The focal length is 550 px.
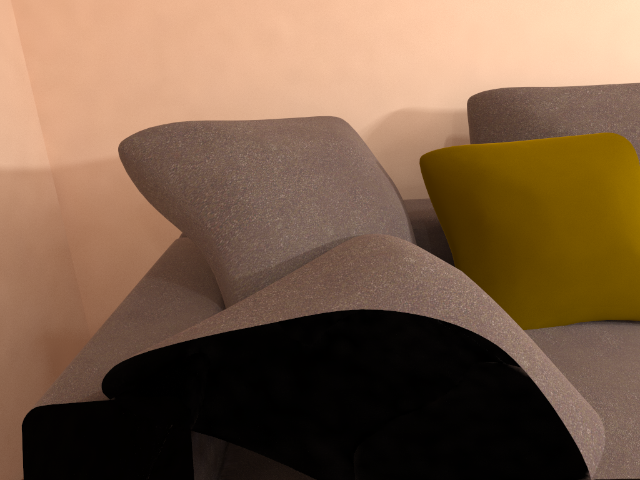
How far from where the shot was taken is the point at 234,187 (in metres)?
1.16

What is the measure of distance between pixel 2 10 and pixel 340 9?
111 centimetres

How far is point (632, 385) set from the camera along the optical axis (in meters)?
1.10

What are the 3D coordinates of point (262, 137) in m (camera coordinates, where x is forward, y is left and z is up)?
(1.27, 0.13, 0.24)

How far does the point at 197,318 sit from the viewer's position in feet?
3.64

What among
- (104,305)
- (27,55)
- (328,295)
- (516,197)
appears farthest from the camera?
(104,305)

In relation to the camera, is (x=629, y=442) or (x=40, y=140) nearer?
(x=629, y=442)

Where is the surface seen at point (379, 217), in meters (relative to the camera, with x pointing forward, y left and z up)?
(1.33, -0.14, 0.05)

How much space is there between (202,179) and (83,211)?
1.15m

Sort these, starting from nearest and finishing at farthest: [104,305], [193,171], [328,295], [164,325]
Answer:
[328,295] → [164,325] → [193,171] → [104,305]

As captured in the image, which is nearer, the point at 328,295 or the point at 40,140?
the point at 328,295

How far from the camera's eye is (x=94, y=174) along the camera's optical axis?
2062 mm

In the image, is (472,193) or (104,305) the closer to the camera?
(472,193)

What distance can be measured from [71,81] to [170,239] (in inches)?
25.8

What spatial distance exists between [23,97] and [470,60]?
5.04 ft

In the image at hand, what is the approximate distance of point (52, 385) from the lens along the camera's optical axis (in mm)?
923

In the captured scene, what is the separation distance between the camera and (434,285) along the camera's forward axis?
925mm

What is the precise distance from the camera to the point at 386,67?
6.20 ft

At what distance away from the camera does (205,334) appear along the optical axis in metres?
0.88

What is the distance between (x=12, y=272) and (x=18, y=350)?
25 cm

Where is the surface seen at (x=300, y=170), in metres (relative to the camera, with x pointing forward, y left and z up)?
(1.25, 0.04, 0.16)

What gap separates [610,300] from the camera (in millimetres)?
1321

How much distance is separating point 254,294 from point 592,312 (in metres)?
0.83
